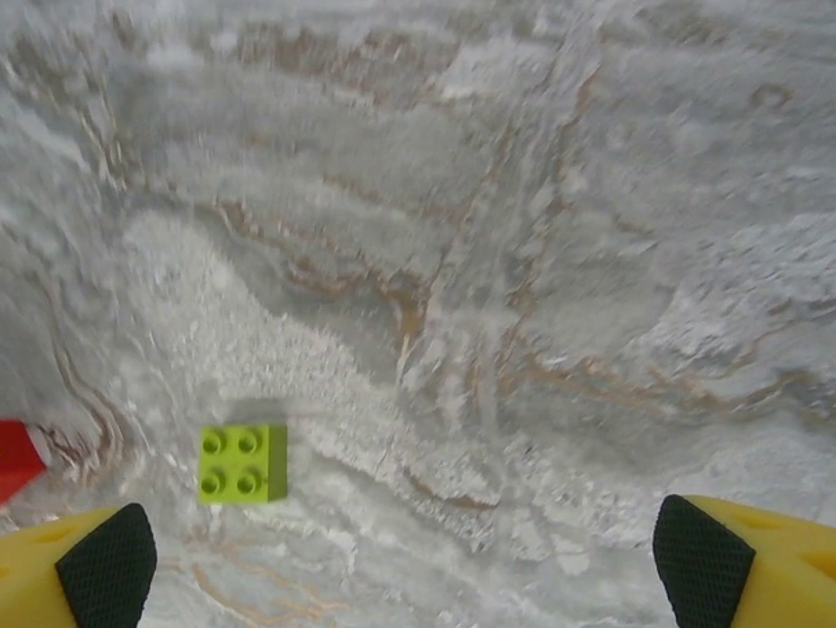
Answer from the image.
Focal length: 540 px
Does nudging the lime green brick at (242, 463) on its right side, as the camera sees it, move it closer or farther, relative to the red brick at (2, 465)? -> closer
Which way in the image should the lime green brick at (242, 463) be dragged so it ends up nearer the red brick at (2, 465), right or left? -> left
